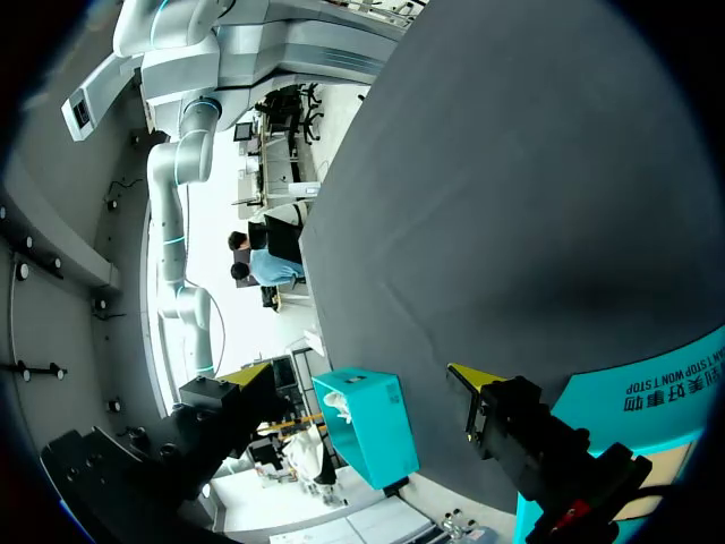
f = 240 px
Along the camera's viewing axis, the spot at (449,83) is 26.9 cm out.
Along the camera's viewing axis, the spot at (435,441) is 42.5 cm out.
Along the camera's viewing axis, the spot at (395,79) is 37.0 cm out.
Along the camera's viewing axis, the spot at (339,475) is 214.5 cm out.
